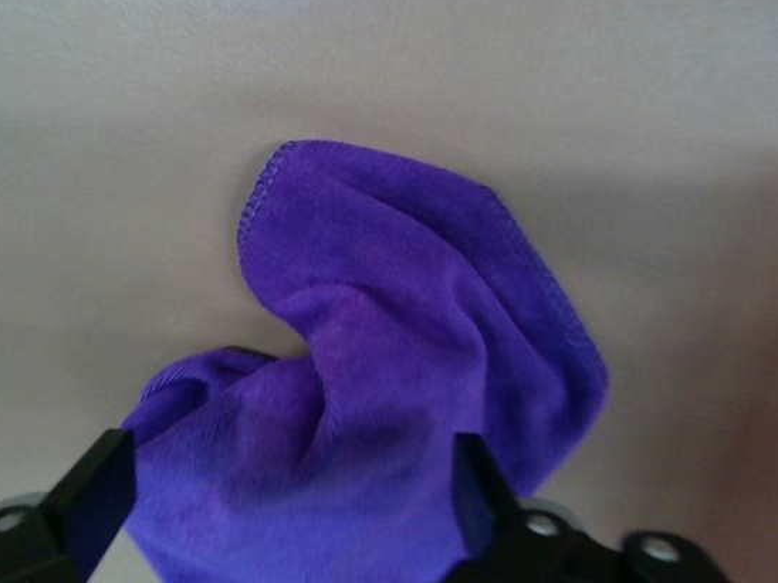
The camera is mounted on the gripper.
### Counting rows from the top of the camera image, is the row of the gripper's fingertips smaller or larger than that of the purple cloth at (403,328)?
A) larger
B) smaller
A

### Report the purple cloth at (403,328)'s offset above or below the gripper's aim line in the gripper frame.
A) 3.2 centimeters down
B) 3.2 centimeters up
B

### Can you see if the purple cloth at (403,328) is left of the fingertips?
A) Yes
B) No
B

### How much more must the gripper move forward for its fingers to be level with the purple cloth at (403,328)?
1.2 centimeters

